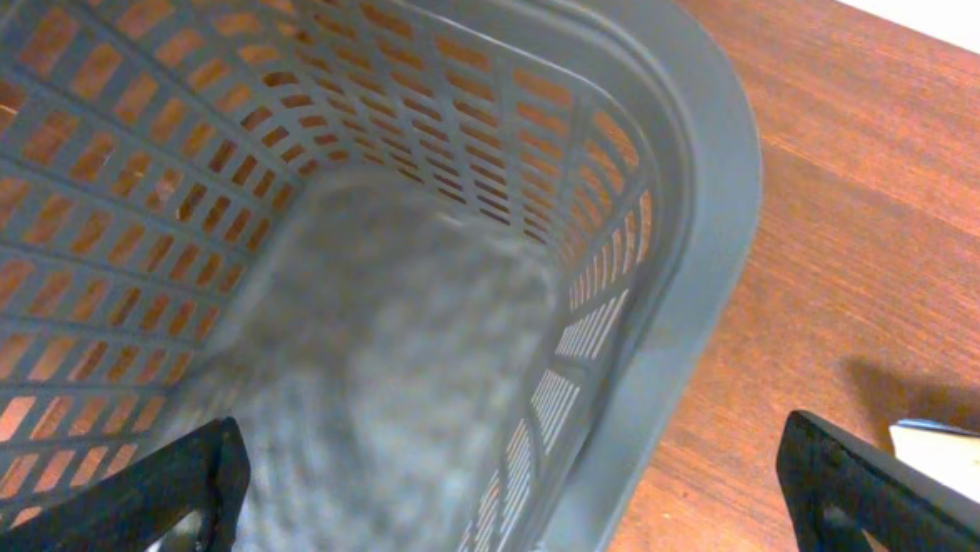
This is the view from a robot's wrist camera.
- fingertip advance needed to reach the grey plastic basket near <202, 75>: 0.241 m.
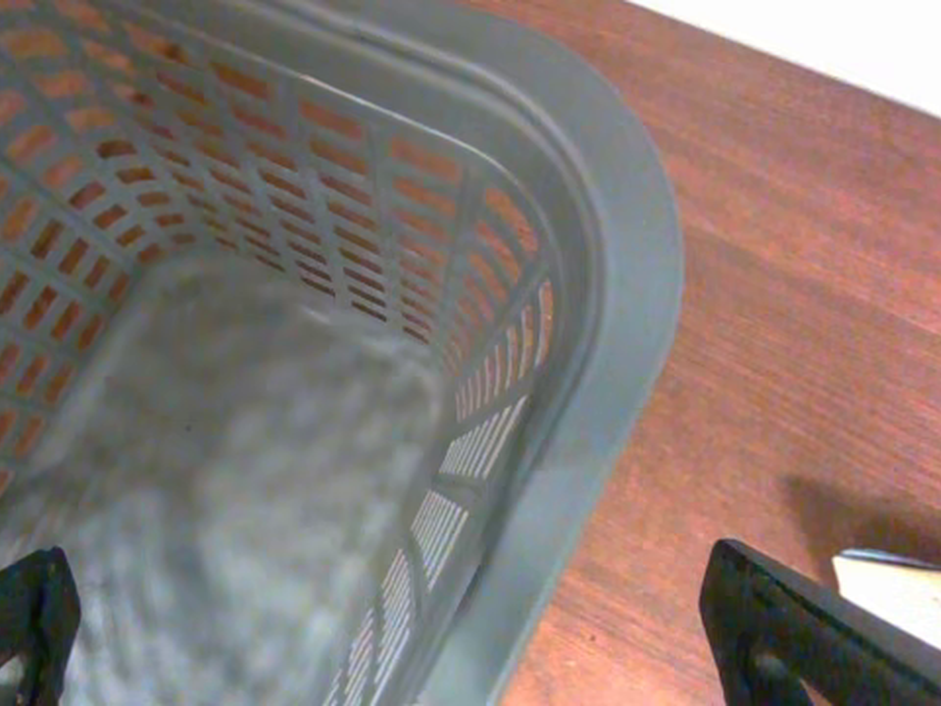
- fingertip advance needed to reach the grey basket near <28, 146>: 0.247 m.
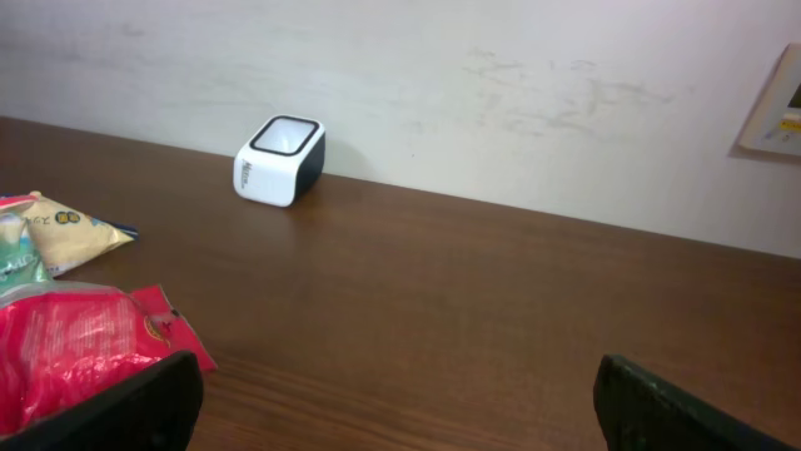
- fingertip advance needed to reach the packet near <73, 237>: 0.256 m.
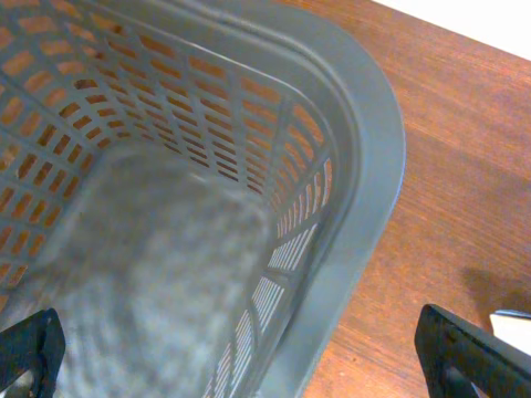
- fingertip advance needed to reach the grey basket near <35, 82>: 0.250 m.
